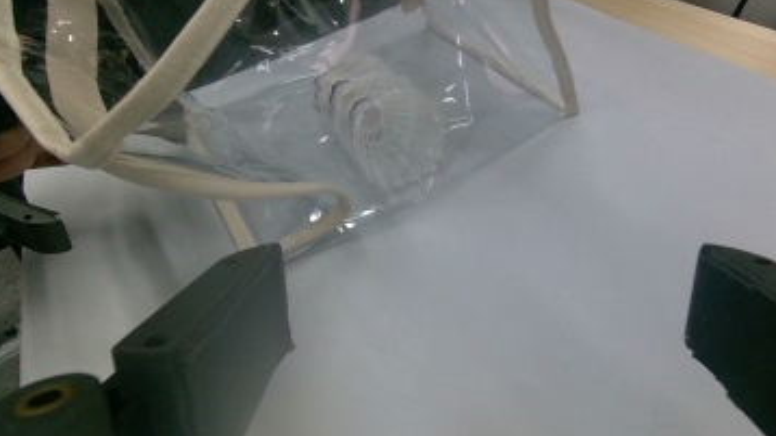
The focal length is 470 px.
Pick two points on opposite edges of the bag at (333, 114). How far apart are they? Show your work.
Physical size ≈ 30.1 cm
Edge pixels: (18, 114), (573, 114)
Apparent size = 573 - 18 = 555 px
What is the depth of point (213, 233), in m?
0.31
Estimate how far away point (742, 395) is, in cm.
8.2
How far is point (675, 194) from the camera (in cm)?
27.6
